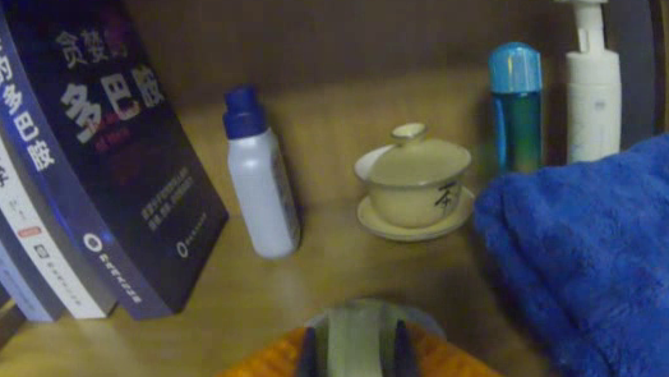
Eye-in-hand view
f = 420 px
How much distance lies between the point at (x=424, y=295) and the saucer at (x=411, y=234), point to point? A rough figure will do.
56 mm

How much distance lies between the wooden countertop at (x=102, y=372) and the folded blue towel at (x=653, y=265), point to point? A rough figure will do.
289 mm

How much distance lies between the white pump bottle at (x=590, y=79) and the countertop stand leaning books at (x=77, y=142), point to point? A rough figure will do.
342 mm

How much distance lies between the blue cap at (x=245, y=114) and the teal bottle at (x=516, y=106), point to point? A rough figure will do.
179 mm

